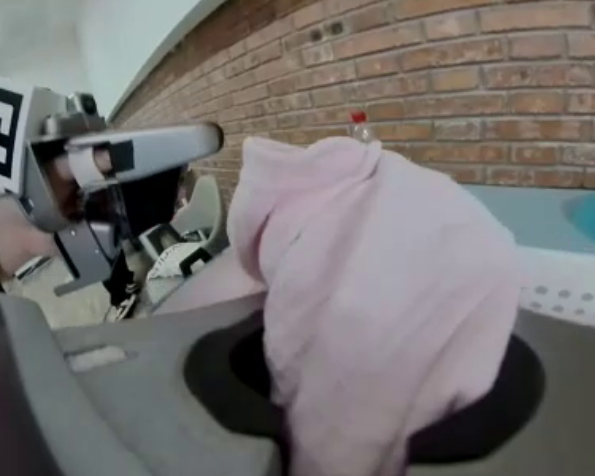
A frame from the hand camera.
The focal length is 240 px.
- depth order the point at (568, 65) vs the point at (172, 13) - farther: the point at (172, 13)
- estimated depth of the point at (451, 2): 0.257 meters
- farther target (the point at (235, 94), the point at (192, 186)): the point at (192, 186)
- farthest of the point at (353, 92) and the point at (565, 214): the point at (353, 92)
